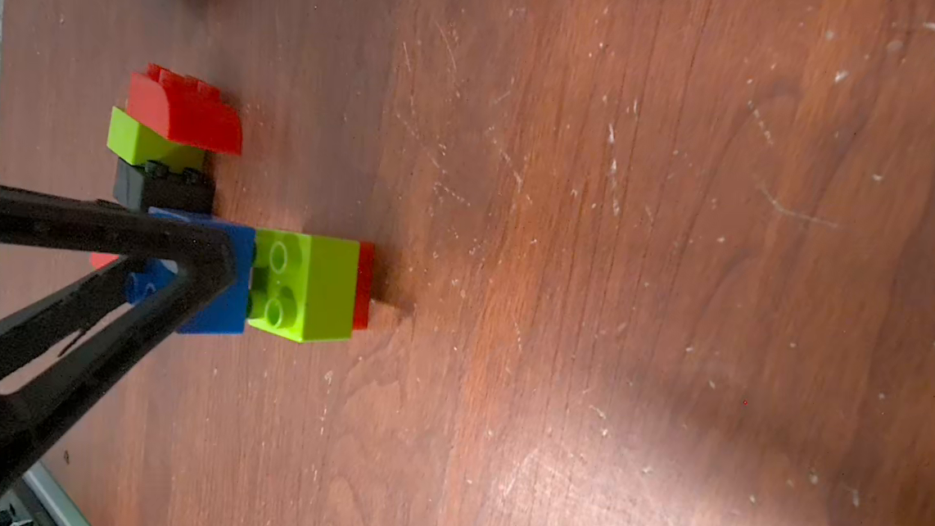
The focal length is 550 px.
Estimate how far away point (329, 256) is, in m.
0.178
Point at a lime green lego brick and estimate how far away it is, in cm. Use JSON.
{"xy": [304, 267], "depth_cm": 17.3}
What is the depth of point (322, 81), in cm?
21.9
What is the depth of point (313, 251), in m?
0.174
